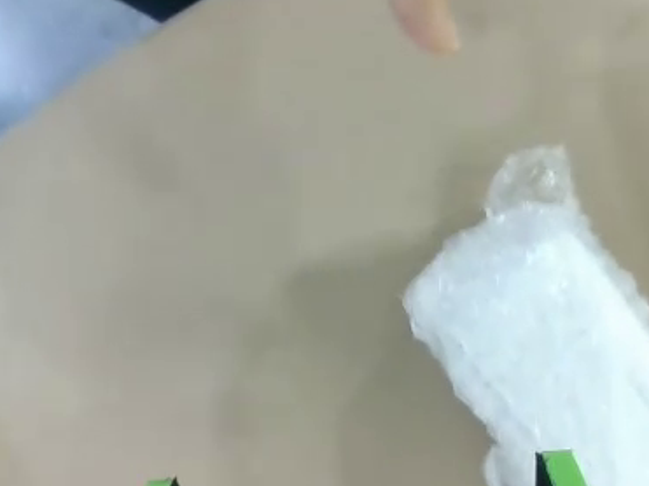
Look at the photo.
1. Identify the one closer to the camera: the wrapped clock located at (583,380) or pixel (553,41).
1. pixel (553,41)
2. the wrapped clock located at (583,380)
2
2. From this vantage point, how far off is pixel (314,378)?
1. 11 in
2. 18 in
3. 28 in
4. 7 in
1
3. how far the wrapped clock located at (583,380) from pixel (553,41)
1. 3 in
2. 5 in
2
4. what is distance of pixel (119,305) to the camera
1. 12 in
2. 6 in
1
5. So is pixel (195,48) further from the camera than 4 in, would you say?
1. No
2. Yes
2
